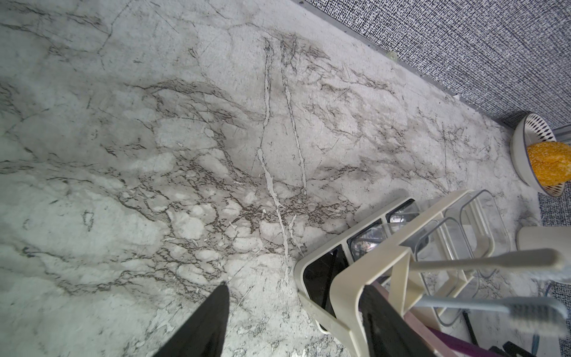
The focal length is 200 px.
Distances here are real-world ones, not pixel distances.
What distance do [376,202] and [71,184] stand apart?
34.9 centimetres

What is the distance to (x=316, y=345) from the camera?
0.766 feet

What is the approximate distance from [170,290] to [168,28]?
26.6 centimetres

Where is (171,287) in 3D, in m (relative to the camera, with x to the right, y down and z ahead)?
(-0.115, 0.094, 0.190)

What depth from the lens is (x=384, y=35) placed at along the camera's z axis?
38.0 cm

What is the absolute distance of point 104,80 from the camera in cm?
19.6

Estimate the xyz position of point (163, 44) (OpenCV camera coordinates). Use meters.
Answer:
(-0.145, -0.145, 0.224)

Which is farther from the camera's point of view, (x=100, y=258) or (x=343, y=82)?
(x=343, y=82)

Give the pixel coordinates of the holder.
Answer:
(346, 287)

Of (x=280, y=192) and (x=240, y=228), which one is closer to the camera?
(x=240, y=228)

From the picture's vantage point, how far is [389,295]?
0.165 meters

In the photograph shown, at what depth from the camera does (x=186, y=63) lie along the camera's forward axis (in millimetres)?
230

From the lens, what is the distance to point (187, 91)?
225 mm

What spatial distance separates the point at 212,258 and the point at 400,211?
0.258 metres

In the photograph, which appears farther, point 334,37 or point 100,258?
point 334,37

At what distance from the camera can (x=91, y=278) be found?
169 millimetres

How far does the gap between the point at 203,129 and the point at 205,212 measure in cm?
8.7

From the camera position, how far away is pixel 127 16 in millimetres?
214
